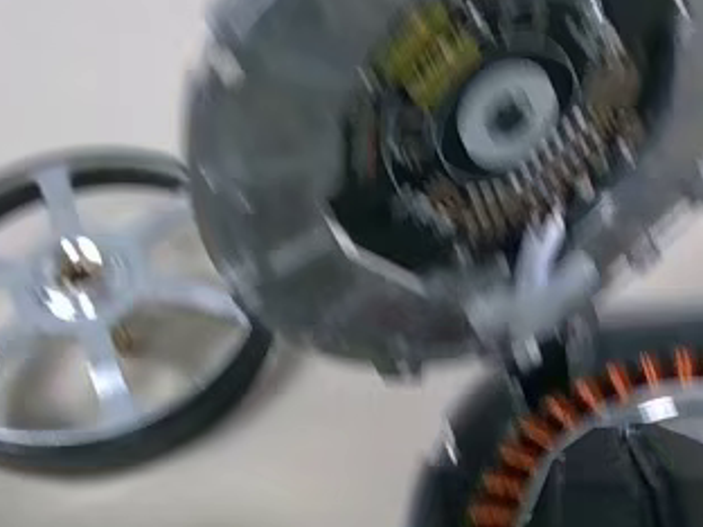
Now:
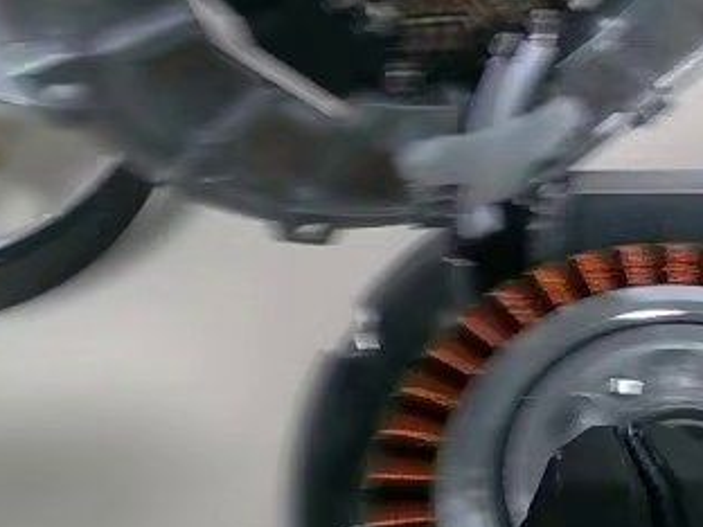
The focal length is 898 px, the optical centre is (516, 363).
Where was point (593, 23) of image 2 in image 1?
[596, 203]
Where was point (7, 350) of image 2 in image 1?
[166, 491]
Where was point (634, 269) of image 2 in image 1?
[650, 369]
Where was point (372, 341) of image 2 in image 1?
[454, 452]
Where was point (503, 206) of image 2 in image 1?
[545, 338]
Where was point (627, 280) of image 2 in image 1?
[645, 378]
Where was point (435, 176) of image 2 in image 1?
[494, 320]
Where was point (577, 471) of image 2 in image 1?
on the gripper
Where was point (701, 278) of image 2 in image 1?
out of view
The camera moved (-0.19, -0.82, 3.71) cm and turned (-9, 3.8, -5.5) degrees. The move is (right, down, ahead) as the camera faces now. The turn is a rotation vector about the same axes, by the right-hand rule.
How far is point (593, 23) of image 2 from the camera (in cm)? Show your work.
Same point in image 1: (596, 203)
Lens distortion: small
Without the rotation = (596, 203) rotated by (9, -3.8, 5.5) degrees = (561, 59)
Disparity in y = 59 - 23 = 36 px
Pixels from centre = 59 - 363 = -304 px
Depth = (focal length * move down - pixels from centre * move ahead) / disparity = (898 * (-0.82) - (-304) * 3.71) / 36 = (-736.36 - (-1127.84)) / 36 = 391.48 / 36 = 10.9 cm
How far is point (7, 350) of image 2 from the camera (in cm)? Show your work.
Same point in image 1: (166, 491)
Lens distortion: small
Without the rotation = (166, 491) rotated by (9, -3.8, 5.5) degrees = (94, 313)
Disparity in x = 94 - 7 = 87 px
Pixels from centre = 94 - 516 = -422 px
Depth = (focal length * move right - pixels from centre * move ahead) / disparity = (898 * (-0.19) - (-422) * 3.71) / 87 = (-170.62 - (-1565.62)) / 87 = 1395 / 87 = 16.0 cm
